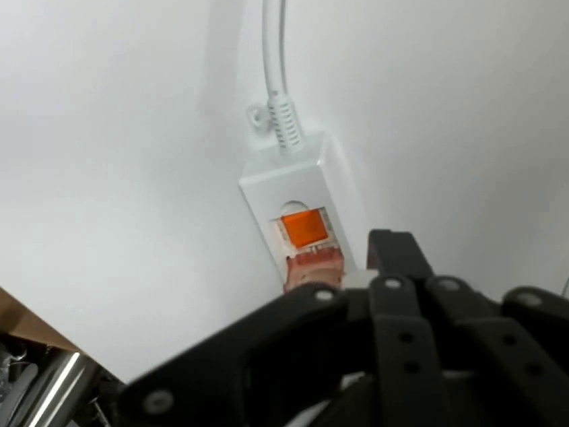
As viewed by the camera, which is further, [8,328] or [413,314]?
[8,328]

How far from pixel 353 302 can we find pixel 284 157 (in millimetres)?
166

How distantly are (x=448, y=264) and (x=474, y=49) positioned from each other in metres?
0.138

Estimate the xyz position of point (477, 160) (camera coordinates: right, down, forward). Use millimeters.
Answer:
(112, -31, 283)

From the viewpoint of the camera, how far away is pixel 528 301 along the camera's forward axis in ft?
0.385

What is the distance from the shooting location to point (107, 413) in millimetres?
82

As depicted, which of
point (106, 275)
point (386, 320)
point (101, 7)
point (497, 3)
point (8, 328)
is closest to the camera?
point (386, 320)

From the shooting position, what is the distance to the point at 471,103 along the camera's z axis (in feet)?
0.874

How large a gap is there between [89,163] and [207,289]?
0.381 ft

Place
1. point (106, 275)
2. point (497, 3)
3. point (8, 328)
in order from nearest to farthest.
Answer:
point (497, 3), point (106, 275), point (8, 328)

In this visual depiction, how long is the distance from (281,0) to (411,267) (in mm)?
172

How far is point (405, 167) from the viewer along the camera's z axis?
0.291 m

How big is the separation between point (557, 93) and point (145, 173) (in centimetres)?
24.1

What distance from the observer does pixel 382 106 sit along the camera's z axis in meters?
0.274

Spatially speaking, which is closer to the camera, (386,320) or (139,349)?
(386,320)

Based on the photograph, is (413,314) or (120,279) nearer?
(413,314)

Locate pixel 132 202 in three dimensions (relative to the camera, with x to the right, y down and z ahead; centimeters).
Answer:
(-9.8, -0.7, 32.4)

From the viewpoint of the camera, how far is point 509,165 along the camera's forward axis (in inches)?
11.06

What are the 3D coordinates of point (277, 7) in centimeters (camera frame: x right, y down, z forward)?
(-0.4, -10.6, 25.2)

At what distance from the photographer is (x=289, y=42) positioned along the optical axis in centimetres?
26.4

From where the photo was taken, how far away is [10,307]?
2.594 ft

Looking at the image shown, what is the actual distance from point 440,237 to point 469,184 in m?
0.041

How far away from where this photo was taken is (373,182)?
0.983ft
